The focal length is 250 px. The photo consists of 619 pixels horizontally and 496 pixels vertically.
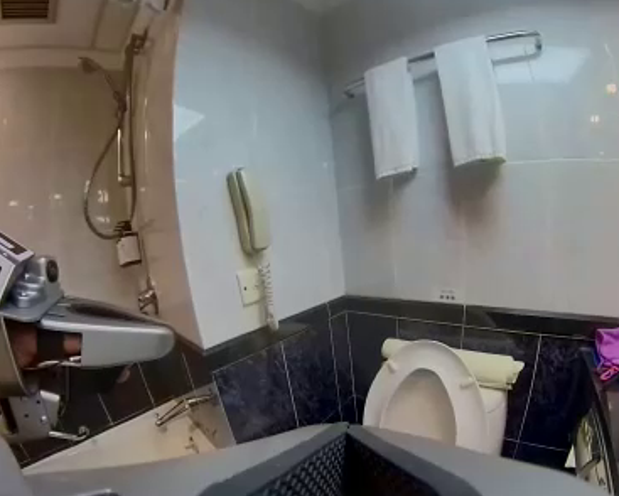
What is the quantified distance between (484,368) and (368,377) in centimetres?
51.1

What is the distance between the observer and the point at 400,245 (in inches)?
31.35

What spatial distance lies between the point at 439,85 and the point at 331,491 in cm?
90.7

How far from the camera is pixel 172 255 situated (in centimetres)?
63.5

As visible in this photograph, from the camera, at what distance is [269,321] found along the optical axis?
0.68m

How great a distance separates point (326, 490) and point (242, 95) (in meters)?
0.84

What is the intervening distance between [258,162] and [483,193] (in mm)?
628

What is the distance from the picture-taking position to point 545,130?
0.47 meters

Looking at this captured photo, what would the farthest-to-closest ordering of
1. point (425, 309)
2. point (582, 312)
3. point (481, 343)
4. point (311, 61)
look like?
point (311, 61), point (425, 309), point (481, 343), point (582, 312)

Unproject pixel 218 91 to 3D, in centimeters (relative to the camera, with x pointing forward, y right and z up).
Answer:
(64.6, -24.7, 41.9)

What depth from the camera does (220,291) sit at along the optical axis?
63.1cm

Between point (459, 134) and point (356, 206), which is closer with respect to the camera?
point (459, 134)

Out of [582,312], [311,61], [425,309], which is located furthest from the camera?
[311,61]

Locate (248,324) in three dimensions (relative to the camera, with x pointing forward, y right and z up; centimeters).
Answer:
(68.0, -17.1, -20.7)

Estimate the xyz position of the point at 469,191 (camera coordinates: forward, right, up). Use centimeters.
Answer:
(63.0, 43.7, 17.3)

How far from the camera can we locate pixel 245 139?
2.309ft

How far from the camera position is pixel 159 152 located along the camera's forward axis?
64.0 centimetres

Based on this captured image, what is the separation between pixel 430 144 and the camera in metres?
0.70

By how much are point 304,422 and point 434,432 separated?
18.50 inches

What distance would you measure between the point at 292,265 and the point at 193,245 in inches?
12.32

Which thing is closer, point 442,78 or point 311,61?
point 442,78

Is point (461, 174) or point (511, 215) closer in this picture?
point (511, 215)

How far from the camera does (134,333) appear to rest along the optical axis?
0.560 ft
